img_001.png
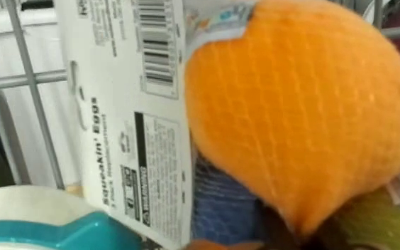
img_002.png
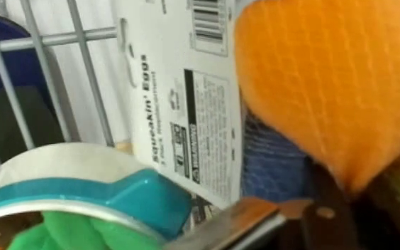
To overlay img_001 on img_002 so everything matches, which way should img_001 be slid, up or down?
Up.
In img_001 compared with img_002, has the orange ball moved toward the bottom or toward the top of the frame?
Toward the bottom.
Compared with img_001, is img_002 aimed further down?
Yes.
